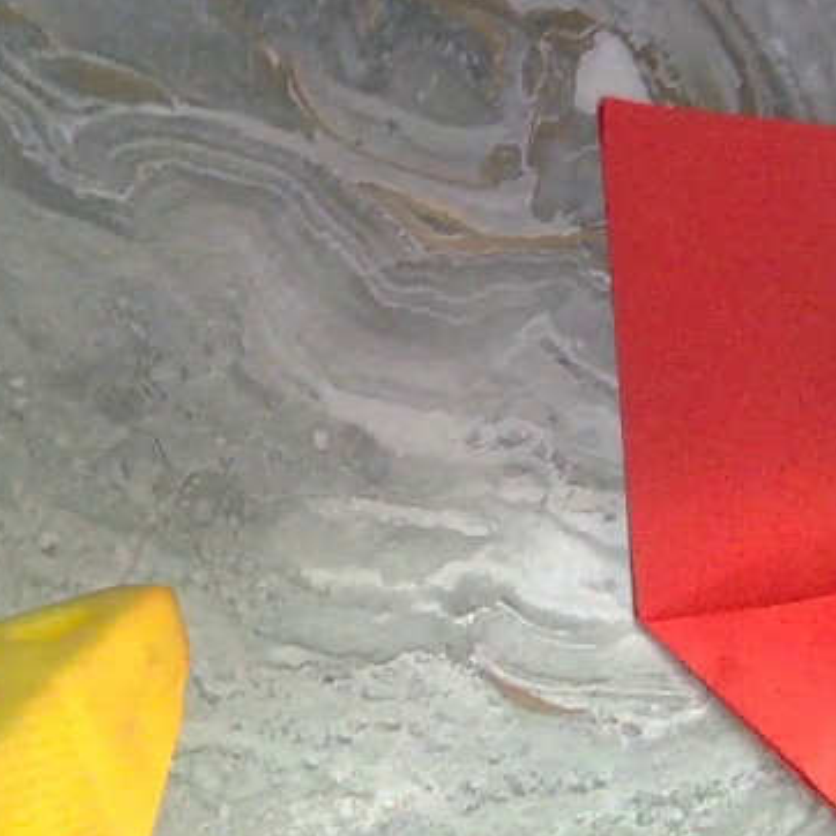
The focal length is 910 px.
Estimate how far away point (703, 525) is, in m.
0.18
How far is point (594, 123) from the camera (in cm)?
17.3
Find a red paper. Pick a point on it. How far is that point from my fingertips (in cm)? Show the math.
Where the fingertips would meet: at (527, 633), depth: about 9.3 cm
Red paper: at (777, 486), depth: about 19.7 cm
Ahead = object depth - fingertip depth = 19.7 - 9.3 = 10.4 cm
Right of the fingertips: about 5.6 cm
Down from the fingertips: about 0.7 cm
Total distance = sqrt(ahead^2 + right^2 + down^2) = sqrt(10.4^2 + 5.6^2 + 0.7^2) = 11.8 cm
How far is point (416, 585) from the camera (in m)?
0.14
